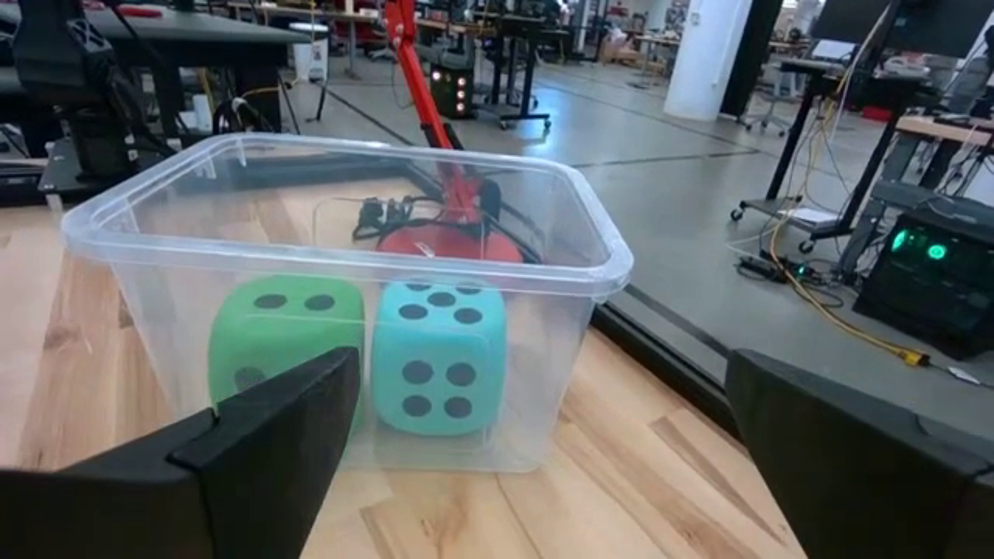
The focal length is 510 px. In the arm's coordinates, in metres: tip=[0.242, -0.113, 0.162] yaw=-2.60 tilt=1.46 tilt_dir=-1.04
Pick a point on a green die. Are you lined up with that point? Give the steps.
Green die: pixel (288, 317)
Spot straight below the gripper: below the image
Offset right in the image ≈ -0.102 m
Offset up in the image ≈ 0.110 m
Image right, in the arm's axes = (cos(yaw), sin(yaw)) = (cos(-2.60), sin(-2.60)) = (-0.857, -0.516)
Image up, in the arm's axes = (-sin(yaw), cos(yaw)) = (0.516, -0.857)
Move = offset right × image right + offset up × image up = -0.102 × (-0.857, -0.516) + 0.110 × (0.516, -0.857) = (0.144, -0.042) m
New position = tip + move = (0.242, -0.113) + (0.144, -0.042) = (0.386, -0.155) m
Distance to move = √(0.144² + (-0.042)²) = 0.150 m
Lined up (within 0.02 m)? 0.150 ≥ 0.02, so no
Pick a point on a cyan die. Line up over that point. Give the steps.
Cyan die: pixel (440, 334)
Spot straight below the gripper: below the image
Offset right in the image ≈ -0.032 m
Offset up in the image ≈ 0.114 m
Image right, in the arm's axes = (cos(yaw), sin(yaw)) = (cos(-2.60), sin(-2.60)) = (-0.857, -0.516)
Image up, in the arm's axes = (-sin(yaw), cos(yaw)) = (0.516, -0.857)
Move = offset right × image right + offset up × image up = -0.032 × (-0.857, -0.516) + 0.114 × (0.516, -0.857) = (0.086, -0.081) m
New position = tip + move = (0.242, -0.113) + (0.086, -0.081) = (0.328, -0.194) m
Distance to move = √(0.086² + (-0.081)²) = 0.118 m
Lined up to begin with (within 0.02 m)? 0.118 ≥ 0.02, so no
